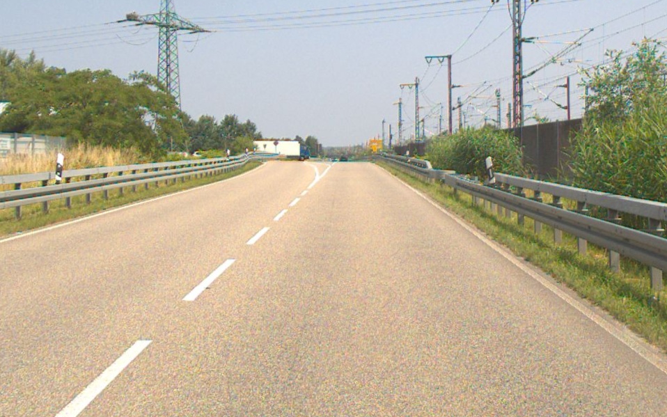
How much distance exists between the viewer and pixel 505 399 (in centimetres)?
697

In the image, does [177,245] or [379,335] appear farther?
[177,245]

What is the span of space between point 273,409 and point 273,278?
6.55 metres

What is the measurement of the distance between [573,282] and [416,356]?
460cm

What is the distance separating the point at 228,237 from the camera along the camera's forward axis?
1896 centimetres

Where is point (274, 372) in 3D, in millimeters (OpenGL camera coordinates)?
(-398, -1065, -7757)

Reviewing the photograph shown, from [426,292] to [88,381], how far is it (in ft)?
17.2

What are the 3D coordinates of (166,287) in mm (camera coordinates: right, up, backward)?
(-1815, -809, -12332)

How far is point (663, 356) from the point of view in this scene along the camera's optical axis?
8.37 meters

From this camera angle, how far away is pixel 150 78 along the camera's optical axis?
46.7 metres

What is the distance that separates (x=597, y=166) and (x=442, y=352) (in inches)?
551

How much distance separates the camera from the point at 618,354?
843 cm

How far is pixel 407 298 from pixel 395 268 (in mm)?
2850

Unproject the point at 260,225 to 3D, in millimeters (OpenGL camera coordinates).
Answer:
(-1376, -318, -21558)

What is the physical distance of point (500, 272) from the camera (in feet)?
45.6

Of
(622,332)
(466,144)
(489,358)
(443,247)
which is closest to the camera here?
(489,358)

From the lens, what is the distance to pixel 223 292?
470 inches

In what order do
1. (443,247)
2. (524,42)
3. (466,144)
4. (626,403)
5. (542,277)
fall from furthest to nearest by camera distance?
(524,42) > (466,144) > (443,247) > (542,277) > (626,403)

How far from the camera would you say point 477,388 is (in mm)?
7214

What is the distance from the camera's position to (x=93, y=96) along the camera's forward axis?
45596mm

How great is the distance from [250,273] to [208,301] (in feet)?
8.01

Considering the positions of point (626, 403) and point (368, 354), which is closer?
point (626, 403)

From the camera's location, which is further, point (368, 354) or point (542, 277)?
point (542, 277)
